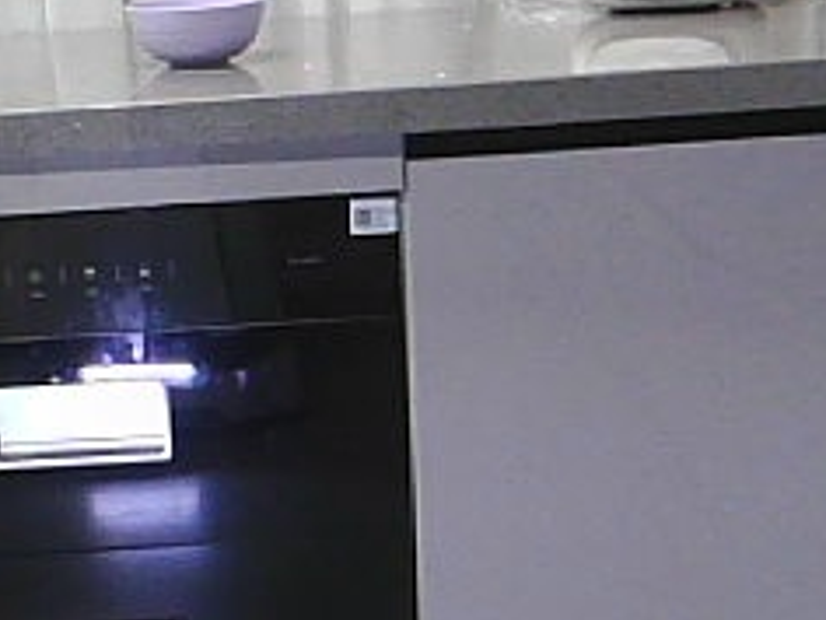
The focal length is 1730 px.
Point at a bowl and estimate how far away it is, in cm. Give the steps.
Pixel: (194, 33)
Opposite edges: (134, 29), (257, 29)
Size in the image = 257 - 134 = 123 px
Physical size ≈ 11.5 cm
Depth = focal length · physical size / size in the image = 1730 · 11.5 / 123 = 161.7 cm
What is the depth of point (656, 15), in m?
1.726
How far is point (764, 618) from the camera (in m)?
1.538
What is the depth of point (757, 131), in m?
1.397
